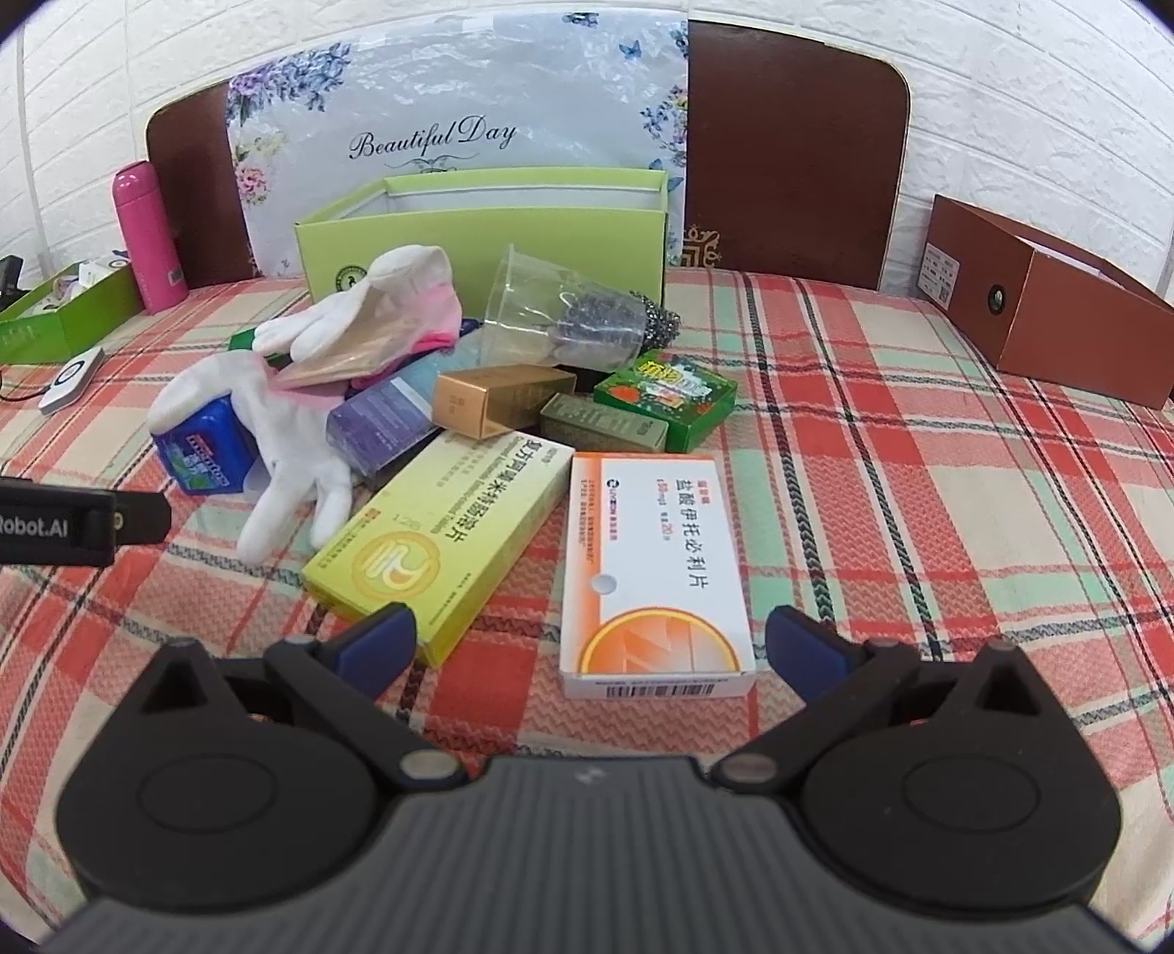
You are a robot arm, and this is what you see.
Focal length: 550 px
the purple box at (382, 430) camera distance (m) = 0.246
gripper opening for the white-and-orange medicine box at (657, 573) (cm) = 6.6
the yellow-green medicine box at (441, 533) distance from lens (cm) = 21.2
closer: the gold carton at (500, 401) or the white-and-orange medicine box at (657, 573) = white-and-orange medicine box
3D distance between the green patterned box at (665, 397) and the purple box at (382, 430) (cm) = 14.7
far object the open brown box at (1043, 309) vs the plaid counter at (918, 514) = open brown box
